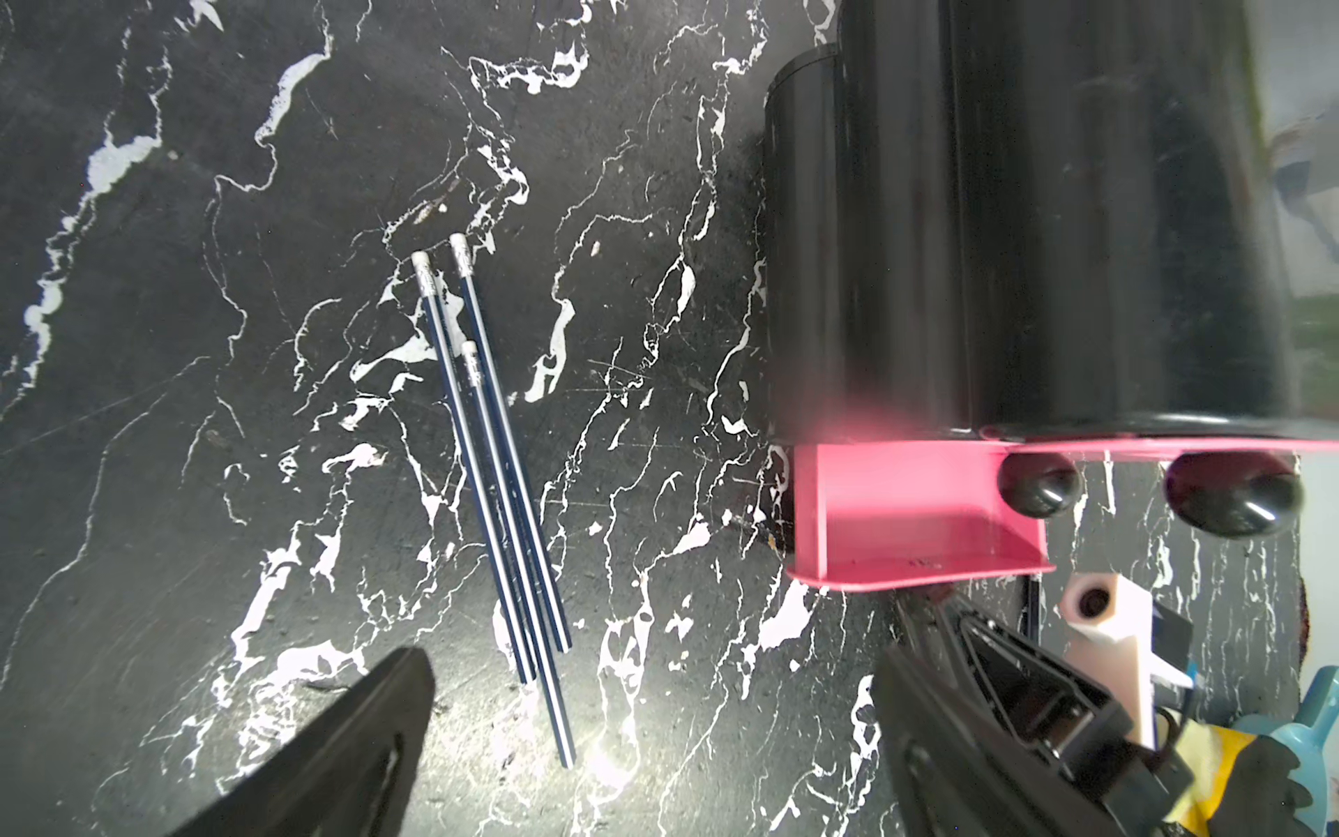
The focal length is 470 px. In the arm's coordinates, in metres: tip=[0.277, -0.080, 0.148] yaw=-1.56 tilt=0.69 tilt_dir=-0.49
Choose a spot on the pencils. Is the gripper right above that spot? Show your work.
Pencils: pixel (499, 471)
Where the gripper would land: (550, 562)
Offset right in the picture ≈ -0.024 m
Offset up in the picture ≈ 0.039 m
Picture right, in the arm's axes = (cos(yaw), sin(yaw)) = (cos(-1.56), sin(-1.56)) = (0.011, -1.000)
Picture up, in the arm's axes = (-sin(yaw), cos(yaw)) = (1.000, 0.011)
Move = offset right · picture right + offset up · picture up = -0.024 · (0.011, -1.000) + 0.039 · (1.000, 0.011) = (0.039, 0.024) m
Target = tip + move = (0.277, -0.080) + (0.039, 0.024) = (0.316, -0.056) m
Length of the move = √(0.039² + 0.024²) = 0.046 m
Lined up (within 0.02 m)? 0.046 ≥ 0.02, so no
